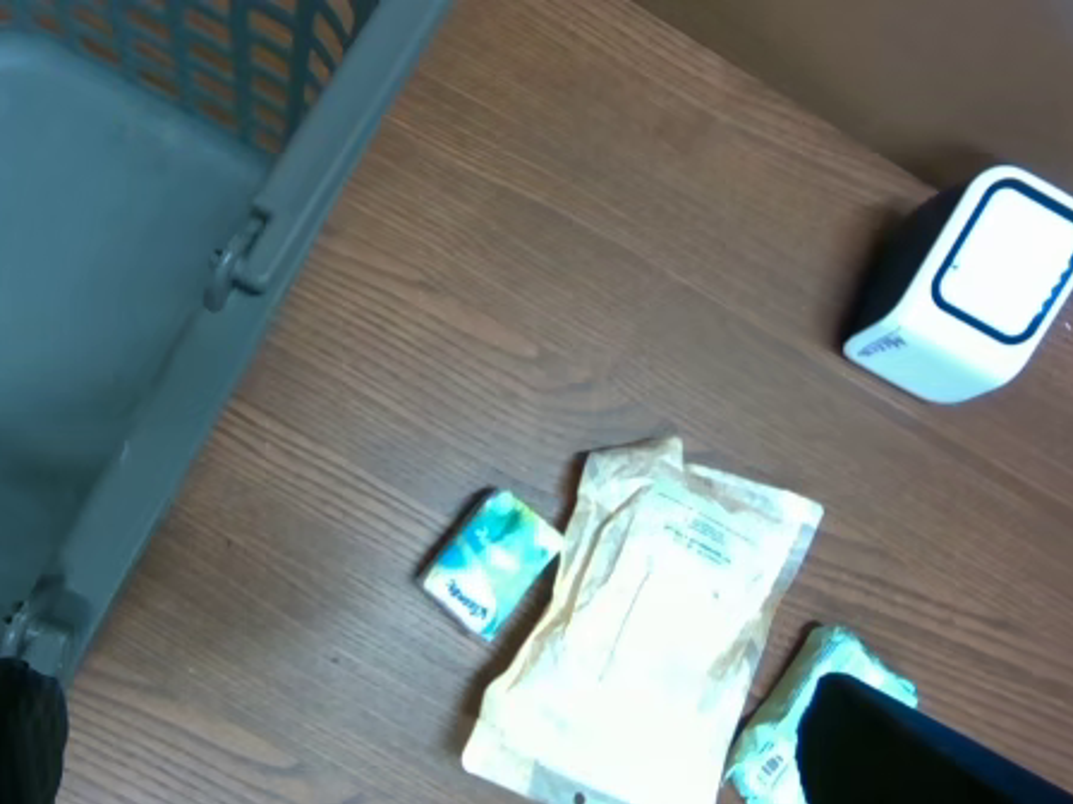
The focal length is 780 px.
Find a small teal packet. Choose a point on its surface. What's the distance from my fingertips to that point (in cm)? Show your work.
Where the fingertips would meet: pixel (414, 708), depth ≈ 9.5 cm
Small teal packet: pixel (501, 549), depth ≈ 44.0 cm
Forward = object depth - fingertip depth = 44.0 - 9.5 = 34.5 cm
Right of the fingertips ≈ 4.6 cm
Down from the fingertips ≈ 3.2 cm
Distance = sqrt(forward^2 + right^2 + down^2) = sqrt(34.5^2 + 4.6^2 + 3.2^2) = 35.0 cm
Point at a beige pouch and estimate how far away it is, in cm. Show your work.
Position in the image: (614, 704)
Edge pixels: (554, 597), (747, 682)
Span in the image = sqrt((747 - 554)^2 + (682 - 597)^2) = 211 px
Real span ≈ 12.4 cm
Distance from the camera = focal length * real span / span in the image = 780 * 12.4 / 211 = 45.8 cm
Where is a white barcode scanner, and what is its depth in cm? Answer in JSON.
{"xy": [990, 252], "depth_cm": 45.8}
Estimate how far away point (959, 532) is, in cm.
51.6
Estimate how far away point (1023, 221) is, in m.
0.455
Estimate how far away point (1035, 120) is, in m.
0.471
